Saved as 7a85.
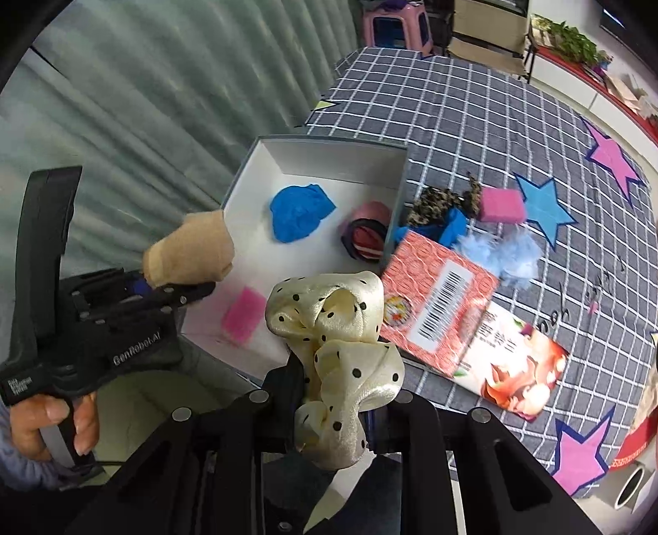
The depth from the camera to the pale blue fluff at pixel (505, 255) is 244 mm.
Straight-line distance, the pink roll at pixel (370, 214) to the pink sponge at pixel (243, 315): 211 mm.
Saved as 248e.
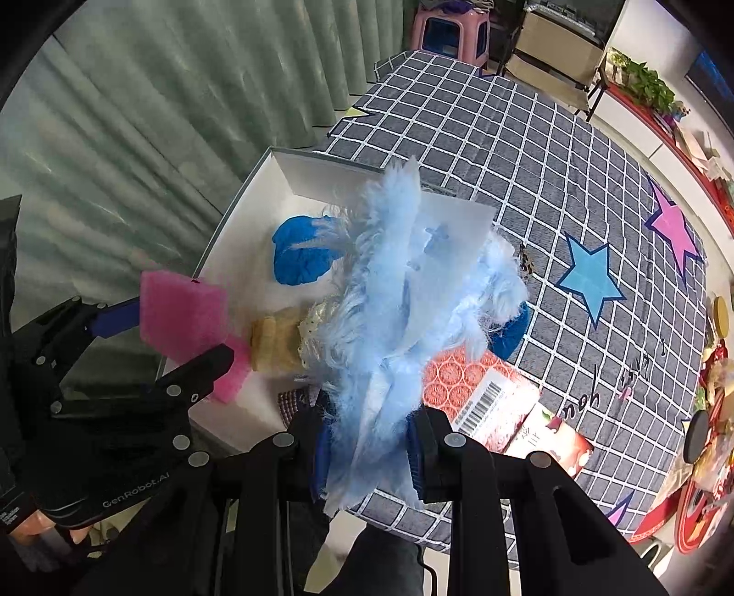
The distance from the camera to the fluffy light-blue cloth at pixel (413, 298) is 79 mm.
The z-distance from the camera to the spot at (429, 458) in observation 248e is 69 mm.
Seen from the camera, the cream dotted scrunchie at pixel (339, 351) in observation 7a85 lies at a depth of 78 mm.
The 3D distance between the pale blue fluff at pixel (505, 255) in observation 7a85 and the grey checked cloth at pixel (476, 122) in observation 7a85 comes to 262 mm.
